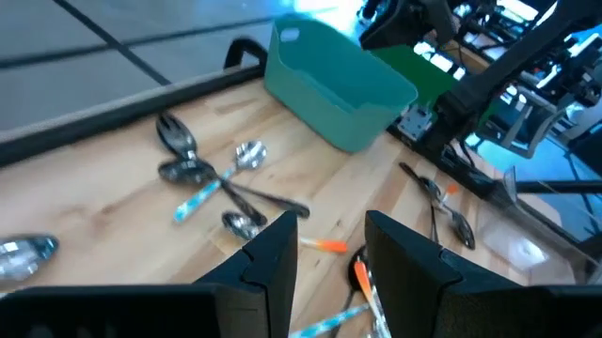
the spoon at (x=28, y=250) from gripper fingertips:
12 inches.
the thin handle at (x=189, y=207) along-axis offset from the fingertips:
9 inches.
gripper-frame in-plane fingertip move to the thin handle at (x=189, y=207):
Left by 6 inches, down by 4 inches.
